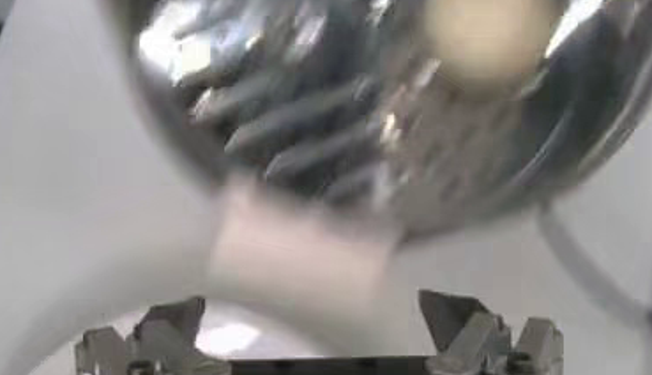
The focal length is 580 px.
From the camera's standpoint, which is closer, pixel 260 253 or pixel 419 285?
pixel 260 253

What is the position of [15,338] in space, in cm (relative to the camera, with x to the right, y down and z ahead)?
(-23.4, 11.3, 42.6)

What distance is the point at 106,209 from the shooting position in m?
0.451

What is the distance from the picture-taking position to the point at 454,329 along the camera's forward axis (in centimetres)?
19.2

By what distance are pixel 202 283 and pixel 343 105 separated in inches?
7.80

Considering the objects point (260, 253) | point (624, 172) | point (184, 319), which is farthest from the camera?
point (624, 172)

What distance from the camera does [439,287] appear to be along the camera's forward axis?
48.5 cm

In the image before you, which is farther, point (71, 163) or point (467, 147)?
point (71, 163)

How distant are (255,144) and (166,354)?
0.185 metres

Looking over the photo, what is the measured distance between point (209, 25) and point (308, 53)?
0.060 metres

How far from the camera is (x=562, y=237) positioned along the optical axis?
1.671ft

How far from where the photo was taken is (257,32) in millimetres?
341

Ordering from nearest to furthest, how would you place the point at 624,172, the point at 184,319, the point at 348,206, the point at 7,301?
the point at 184,319
the point at 348,206
the point at 7,301
the point at 624,172

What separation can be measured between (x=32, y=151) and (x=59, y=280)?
0.104 metres

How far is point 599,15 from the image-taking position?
32.1 centimetres

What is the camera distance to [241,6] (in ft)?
1.123

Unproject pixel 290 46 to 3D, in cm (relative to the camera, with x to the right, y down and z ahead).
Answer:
(-2.1, -8.3, 34.3)

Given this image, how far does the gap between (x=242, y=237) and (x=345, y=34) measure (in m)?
0.148

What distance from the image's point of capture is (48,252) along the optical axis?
1.439 ft

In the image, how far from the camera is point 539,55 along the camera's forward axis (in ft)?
1.094

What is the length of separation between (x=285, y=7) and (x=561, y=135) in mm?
172

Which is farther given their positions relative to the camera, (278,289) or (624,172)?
(624,172)

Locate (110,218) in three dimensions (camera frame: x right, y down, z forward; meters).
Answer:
(-0.170, 0.024, 0.450)
